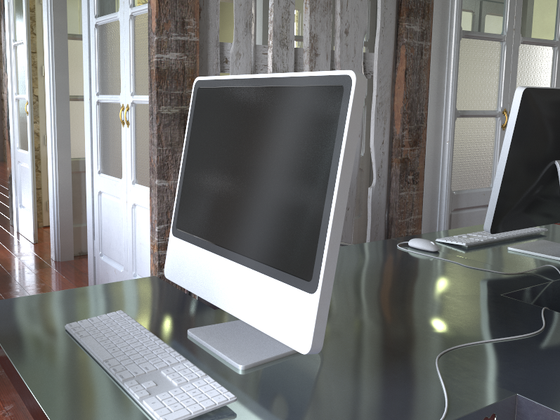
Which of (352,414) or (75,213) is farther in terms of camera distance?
(75,213)

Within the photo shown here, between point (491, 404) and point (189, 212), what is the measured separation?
0.63 meters

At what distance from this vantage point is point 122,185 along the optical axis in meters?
3.28

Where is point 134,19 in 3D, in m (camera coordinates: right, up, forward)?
(-0.72, 0.95, 3.02)

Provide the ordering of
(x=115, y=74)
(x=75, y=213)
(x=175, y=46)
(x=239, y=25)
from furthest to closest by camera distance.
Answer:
1. (x=75, y=213)
2. (x=115, y=74)
3. (x=239, y=25)
4. (x=175, y=46)

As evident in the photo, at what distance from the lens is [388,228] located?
3132 mm

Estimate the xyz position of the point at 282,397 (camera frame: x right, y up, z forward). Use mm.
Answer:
(4, -280, 939)

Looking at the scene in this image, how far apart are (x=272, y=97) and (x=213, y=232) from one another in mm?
278

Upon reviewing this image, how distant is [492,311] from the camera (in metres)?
1.36

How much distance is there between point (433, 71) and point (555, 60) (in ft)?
3.73

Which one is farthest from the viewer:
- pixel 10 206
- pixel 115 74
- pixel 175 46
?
pixel 10 206

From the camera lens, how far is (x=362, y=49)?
112 inches

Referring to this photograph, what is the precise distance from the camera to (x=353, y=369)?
3.44ft

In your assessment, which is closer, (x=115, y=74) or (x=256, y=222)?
(x=256, y=222)

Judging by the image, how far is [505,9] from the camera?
3422mm

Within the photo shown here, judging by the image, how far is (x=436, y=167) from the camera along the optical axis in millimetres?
3193

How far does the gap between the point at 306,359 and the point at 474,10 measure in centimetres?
273

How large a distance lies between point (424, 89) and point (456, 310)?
1.91 m

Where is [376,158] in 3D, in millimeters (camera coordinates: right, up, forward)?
(459, 248, 2994)

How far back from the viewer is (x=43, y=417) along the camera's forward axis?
879 mm

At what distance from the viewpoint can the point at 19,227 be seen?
5.27 meters

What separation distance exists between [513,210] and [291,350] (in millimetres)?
983
